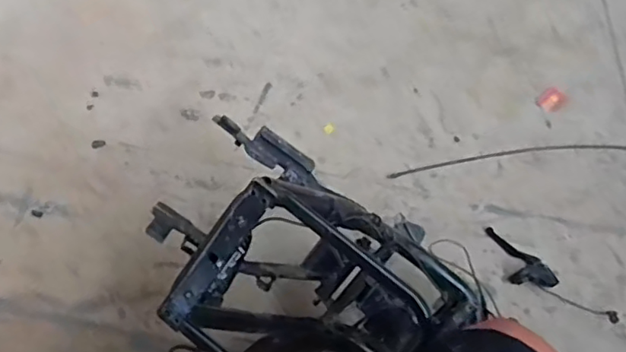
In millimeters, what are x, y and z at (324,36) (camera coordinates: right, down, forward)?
(24, -345, 1479)

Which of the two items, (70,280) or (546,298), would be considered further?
(546,298)

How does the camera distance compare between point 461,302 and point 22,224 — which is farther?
point 22,224

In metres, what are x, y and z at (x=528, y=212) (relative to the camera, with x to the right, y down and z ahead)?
(0.462, 0.081, 1.317)

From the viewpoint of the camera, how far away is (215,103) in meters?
1.351

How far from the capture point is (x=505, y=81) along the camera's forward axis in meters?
1.498

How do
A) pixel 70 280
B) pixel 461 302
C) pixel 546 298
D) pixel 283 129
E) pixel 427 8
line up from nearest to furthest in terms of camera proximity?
pixel 461 302
pixel 70 280
pixel 546 298
pixel 283 129
pixel 427 8

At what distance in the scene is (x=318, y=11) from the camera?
1500mm

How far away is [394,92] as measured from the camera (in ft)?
4.671

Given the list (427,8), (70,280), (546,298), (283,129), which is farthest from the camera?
(427,8)

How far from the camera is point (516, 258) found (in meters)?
1.236

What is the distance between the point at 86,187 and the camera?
1211mm

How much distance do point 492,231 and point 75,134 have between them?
0.919 meters

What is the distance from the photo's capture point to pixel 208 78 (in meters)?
1.374

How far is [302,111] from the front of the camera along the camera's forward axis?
1379 millimetres

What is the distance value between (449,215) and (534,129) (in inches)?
12.86

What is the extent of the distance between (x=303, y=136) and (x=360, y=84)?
0.205m

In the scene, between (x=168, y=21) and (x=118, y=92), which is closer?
(x=118, y=92)

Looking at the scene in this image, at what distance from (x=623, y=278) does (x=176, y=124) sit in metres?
1.006

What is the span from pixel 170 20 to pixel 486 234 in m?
0.905

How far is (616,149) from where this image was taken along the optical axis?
144.2 centimetres

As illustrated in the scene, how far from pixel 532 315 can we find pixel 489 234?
0.182m

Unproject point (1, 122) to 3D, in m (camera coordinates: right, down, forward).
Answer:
(-0.672, -0.118, 1.206)
